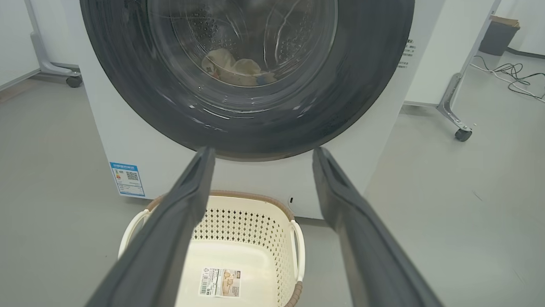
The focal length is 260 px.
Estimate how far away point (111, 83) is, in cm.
46.8
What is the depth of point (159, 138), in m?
0.532
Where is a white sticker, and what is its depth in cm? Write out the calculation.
Location: (219, 279)
Edge pixels: (200, 281), (240, 284)
Apparent size = sqrt((240 - 200)**2 + (284 - 281)**2) = 40 px
Actual size ~ 8.0 cm
Distance = focal length * actual size / apparent size = 260 * 8.0 / 40 = 52.0 cm
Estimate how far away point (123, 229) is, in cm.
60.3
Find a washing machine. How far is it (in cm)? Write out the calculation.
Location: (252, 45)
Edge pixels: (83, 76), (413, 76)
Apparent size = 413 - 83 = 330 px
Actual size ~ 58.3 cm
Distance = focal length * actual size / apparent size = 260 * 58.3 / 330 = 45.9 cm
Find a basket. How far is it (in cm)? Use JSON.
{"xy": [248, 241], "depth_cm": 57.5}
